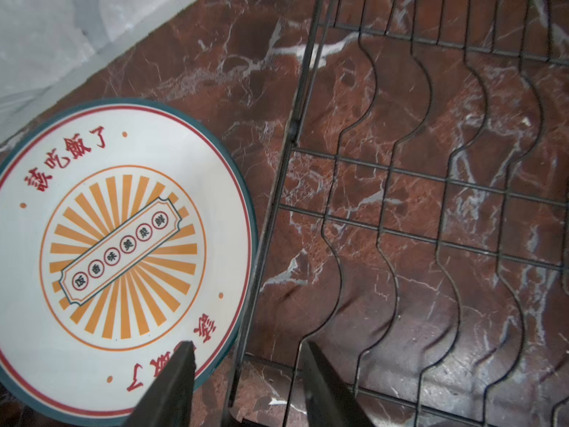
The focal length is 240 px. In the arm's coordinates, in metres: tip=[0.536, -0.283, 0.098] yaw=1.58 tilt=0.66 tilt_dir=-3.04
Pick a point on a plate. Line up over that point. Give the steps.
Plate: at (114, 238)
Going straight down, the gripper lands at: (255, 317)
Offset right in the picture ≈ -0.105 m
Offset up in the picture ≈ 0.053 m
Picture right, in the arm's axes = (cos(yaw), sin(yaw)) = (cos(1.58), sin(1.58)) = (-0.009, 1.000)
Picture up, in the arm's axes = (-sin(yaw), cos(yaw)) = (-1.000, -0.009)
Move = offset right · picture right + offset up · picture up = -0.105 · (-0.009, 1.000) + 0.053 · (-1.000, -0.009) = (-0.052, -0.105) m
Target = tip + move = (0.536, -0.283) + (-0.052, -0.105) = (0.484, -0.388) m
Length of the move = √((-0.052)² + (-0.105)²) = 0.117 m
Lined up before moving (within 0.02 m)? 0.117 ≥ 0.02, so no
